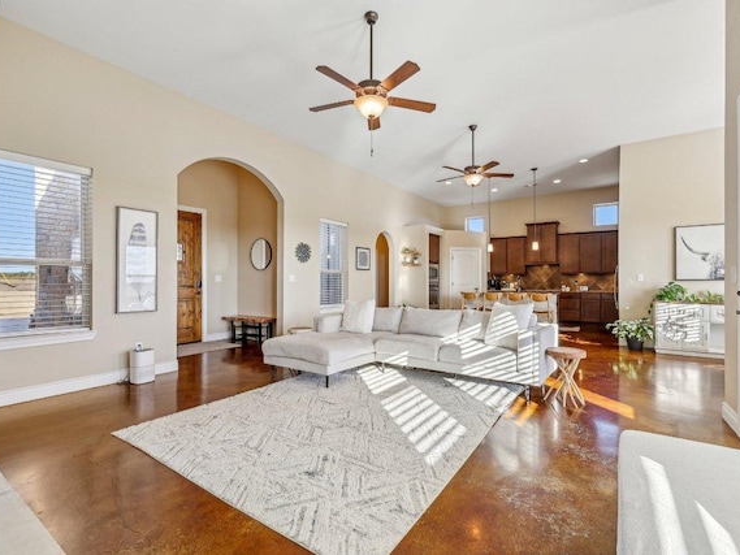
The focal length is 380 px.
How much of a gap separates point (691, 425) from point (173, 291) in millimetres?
5408

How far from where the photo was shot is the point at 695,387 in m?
3.89

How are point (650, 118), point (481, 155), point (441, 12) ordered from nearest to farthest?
point (441, 12) → point (650, 118) → point (481, 155)

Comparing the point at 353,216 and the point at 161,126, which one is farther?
the point at 353,216

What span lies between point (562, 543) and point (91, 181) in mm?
4942

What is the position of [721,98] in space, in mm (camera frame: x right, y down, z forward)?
(4520, -2307, 4724)

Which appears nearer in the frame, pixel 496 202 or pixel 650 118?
pixel 650 118

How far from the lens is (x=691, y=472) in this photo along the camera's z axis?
1.15 m

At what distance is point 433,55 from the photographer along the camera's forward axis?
12.8ft

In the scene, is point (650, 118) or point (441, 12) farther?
point (650, 118)

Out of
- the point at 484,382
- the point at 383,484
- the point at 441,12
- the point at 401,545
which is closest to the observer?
the point at 401,545

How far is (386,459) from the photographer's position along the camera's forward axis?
2.39 metres

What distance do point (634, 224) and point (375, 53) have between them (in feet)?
16.7

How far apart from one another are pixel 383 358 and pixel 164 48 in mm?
4000

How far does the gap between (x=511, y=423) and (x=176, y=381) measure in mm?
3544

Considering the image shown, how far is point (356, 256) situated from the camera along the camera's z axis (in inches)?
302

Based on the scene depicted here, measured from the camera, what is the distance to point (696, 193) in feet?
18.8

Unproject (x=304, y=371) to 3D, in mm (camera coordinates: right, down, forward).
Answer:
(-708, 1028, 4168)

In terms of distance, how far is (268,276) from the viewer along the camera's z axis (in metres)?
7.08

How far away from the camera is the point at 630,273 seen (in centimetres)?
624

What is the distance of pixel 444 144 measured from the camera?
6.43 meters

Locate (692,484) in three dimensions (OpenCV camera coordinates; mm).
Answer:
(958, 614, 1092)

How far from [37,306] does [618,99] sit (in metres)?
7.02
